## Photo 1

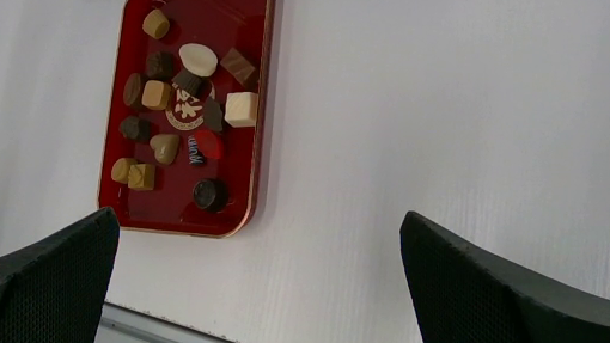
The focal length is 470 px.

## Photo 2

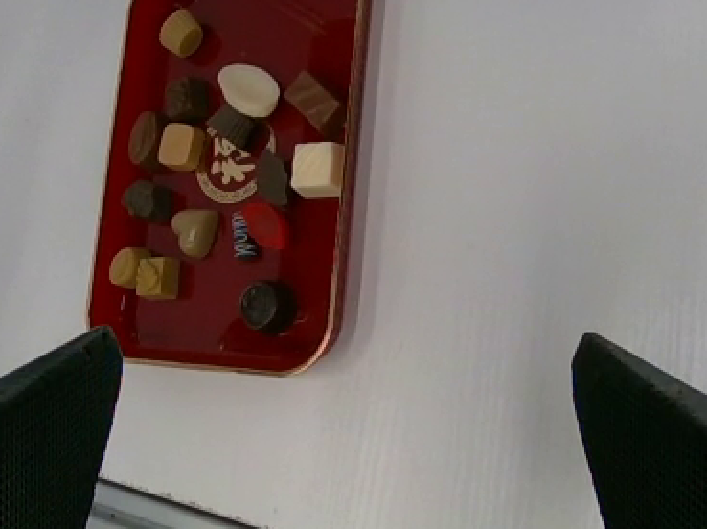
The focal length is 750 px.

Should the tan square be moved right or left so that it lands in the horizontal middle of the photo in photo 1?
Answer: right
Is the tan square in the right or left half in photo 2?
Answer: left
